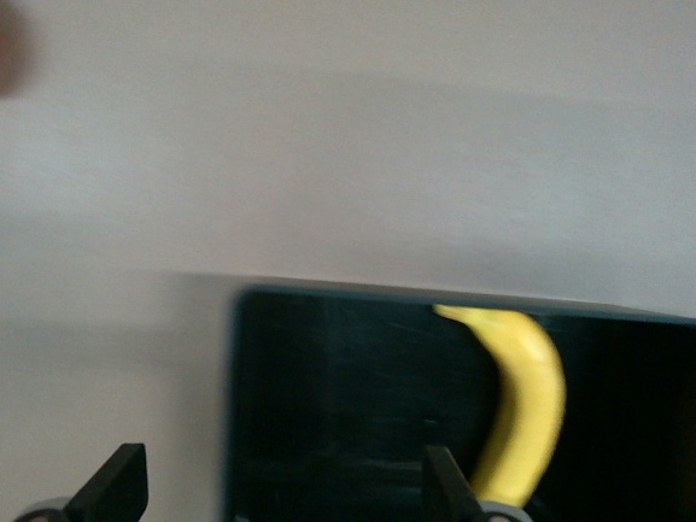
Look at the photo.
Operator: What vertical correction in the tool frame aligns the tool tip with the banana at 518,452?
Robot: 2.9 inches down.
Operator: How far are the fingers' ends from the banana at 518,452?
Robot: Approximately 10.1 inches.
